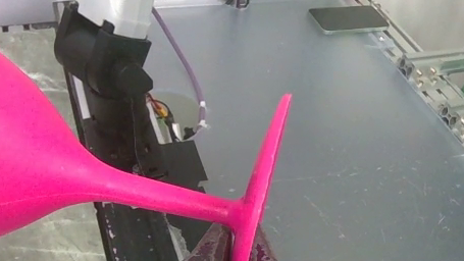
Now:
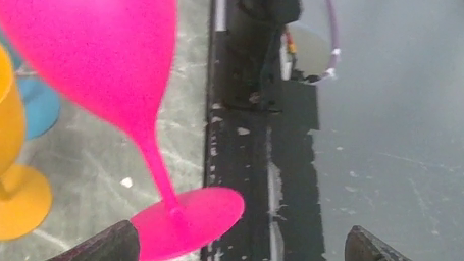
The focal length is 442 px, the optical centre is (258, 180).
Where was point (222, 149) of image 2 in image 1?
[119, 228]
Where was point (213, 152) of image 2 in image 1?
[111, 234]
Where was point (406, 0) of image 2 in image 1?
[253, 39]
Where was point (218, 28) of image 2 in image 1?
[84, 116]
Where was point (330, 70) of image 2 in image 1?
[202, 122]
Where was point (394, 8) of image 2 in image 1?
[244, 50]
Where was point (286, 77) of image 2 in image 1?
[164, 141]
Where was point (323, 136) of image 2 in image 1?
[213, 183]
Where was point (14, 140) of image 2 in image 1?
out of view
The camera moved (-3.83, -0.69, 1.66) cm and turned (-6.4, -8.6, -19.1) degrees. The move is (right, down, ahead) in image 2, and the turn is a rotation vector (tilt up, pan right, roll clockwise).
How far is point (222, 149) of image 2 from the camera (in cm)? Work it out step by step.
In image 1: (119, 228)
Lens distortion: small
With the camera's turn undone = (119, 228) rotated by (6.4, 8.6, 19.1) degrees = (188, 143)
Shift in x = 188 − 222 = -34 px
Pixels from centre = 188 − 258 = -70 px
Depth = (focal length × move right − pixels from centre × move ahead) ÷ shift = (442 × (-3.83) − (-70) × 1.66) ÷ (-34) = (-1692.86 − (-116.2)) ÷ (-34) = -1576.66 ÷ (-34) = 46.4 cm
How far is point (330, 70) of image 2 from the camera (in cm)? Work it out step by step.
In image 1: (202, 122)
Lens distortion: small
With the camera's turn undone = (202, 122) rotated by (6.4, 8.6, 19.1) degrees = (298, 68)
Shift in x = 298 − 330 = -32 px
Pixels from centre = 298 − 258 = 40 px
Depth = (focal length × move right − pixels from centre × move ahead) ÷ shift = (442 × (-3.83) − 40 × 1.66) ÷ (-32) = (-1692.86 − 66.4) ÷ (-32) = -1759.26 ÷ (-32) = 55.0 cm
